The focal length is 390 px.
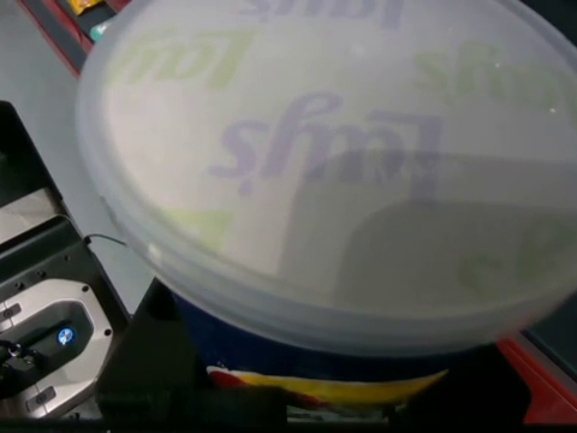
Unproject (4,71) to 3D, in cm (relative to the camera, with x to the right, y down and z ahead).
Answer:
(-128.0, -65.4, 166.5)

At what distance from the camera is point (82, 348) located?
397mm

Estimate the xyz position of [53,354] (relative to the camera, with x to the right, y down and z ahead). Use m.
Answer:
(-0.251, 0.148, 0.400)

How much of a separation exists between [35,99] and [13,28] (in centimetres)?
52.1

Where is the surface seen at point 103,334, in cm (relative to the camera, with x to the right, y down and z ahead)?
(-19.4, 12.5, 39.9)

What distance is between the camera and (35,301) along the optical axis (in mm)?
416

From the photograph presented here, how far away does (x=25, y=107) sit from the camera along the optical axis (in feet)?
5.16

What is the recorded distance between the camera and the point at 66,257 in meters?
0.45

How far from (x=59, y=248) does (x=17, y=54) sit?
5.819 ft

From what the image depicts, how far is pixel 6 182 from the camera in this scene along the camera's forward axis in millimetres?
474

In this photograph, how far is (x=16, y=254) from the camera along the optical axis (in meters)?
0.43

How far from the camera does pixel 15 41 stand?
175.1 centimetres

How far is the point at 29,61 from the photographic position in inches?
66.59

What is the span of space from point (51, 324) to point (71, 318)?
0.02 meters

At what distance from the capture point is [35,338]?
0.41 metres
